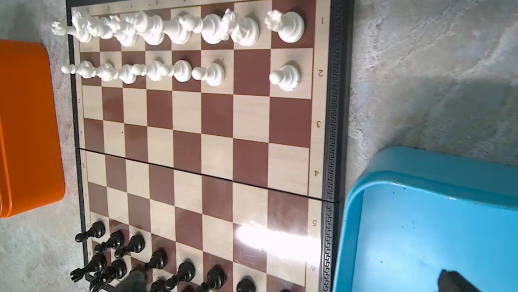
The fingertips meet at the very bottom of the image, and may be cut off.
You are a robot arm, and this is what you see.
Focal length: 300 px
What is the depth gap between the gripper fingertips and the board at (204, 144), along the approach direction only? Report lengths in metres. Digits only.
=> 0.14
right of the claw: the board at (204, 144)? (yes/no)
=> no
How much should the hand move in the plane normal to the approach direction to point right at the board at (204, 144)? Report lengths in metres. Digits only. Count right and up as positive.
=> [-0.07, -0.04]
